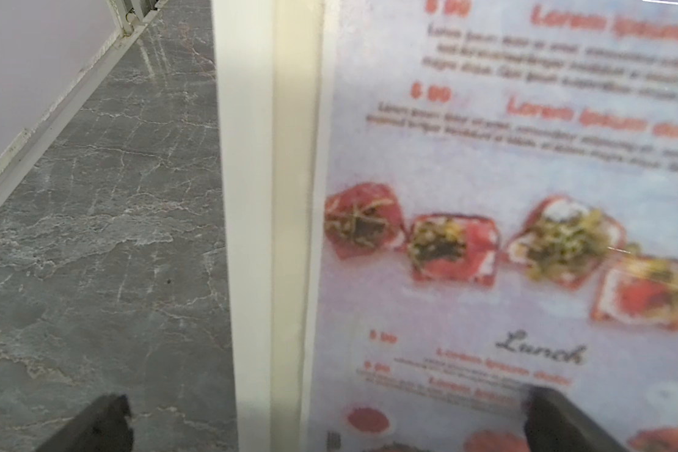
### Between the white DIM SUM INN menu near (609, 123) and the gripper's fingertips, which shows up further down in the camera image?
The gripper's fingertips.

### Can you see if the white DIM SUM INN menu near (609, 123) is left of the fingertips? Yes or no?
No.

